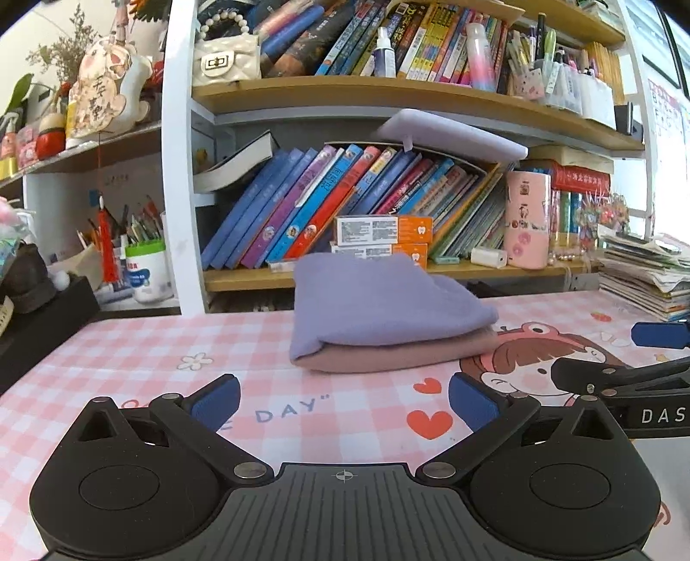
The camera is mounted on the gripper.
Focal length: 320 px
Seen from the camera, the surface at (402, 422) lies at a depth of 8.6 inches.
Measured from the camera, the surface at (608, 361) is 10.2 inches away.
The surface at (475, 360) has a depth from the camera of 11.6 inches.
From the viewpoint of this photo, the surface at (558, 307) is 16.4 inches away.
